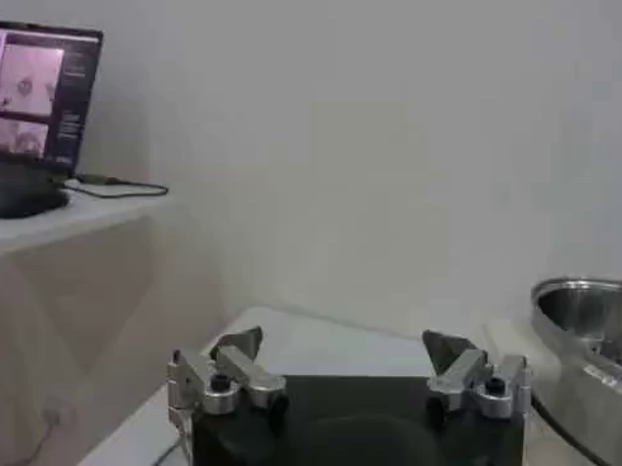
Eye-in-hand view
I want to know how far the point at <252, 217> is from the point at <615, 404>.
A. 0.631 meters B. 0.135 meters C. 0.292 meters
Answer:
A.
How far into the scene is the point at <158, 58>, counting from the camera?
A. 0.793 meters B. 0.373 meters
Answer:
A.
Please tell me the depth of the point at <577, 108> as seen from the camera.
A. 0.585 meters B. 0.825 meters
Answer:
A.
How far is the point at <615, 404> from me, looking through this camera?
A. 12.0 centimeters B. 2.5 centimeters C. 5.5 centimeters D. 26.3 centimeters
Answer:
D.
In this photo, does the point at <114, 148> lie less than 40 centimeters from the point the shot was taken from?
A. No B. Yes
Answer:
A.
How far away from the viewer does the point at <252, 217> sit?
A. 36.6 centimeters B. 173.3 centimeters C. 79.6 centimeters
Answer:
C.
